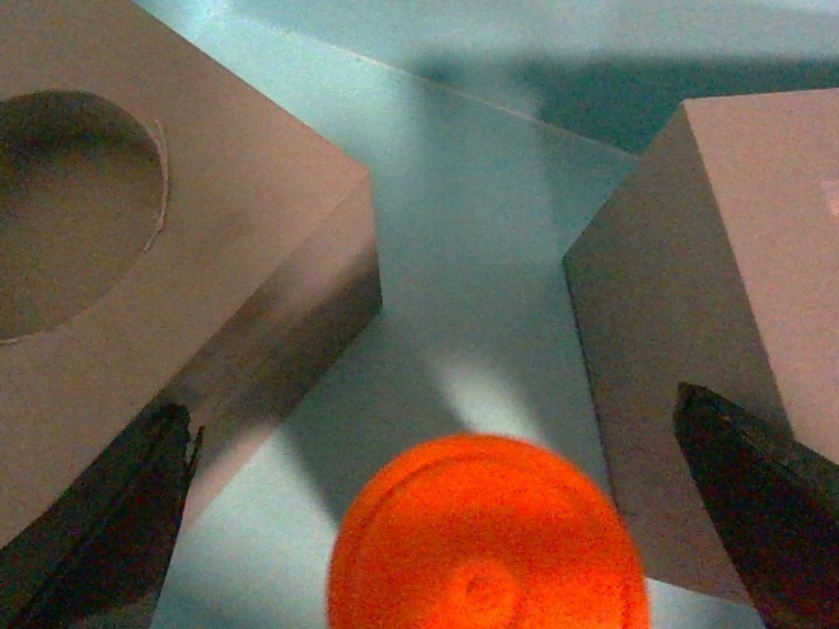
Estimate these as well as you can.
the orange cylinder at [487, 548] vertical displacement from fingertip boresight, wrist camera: 0.004 meters down.
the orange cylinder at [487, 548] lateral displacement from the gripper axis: 0.010 meters right.
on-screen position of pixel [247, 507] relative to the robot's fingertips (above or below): Below.
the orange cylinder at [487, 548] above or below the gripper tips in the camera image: Below.
